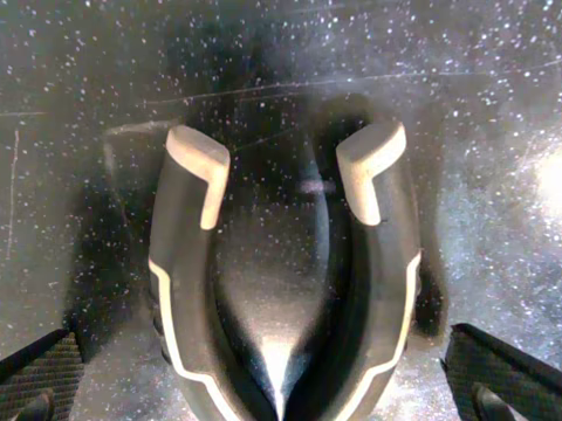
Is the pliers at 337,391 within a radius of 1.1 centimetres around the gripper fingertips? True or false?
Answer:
False.
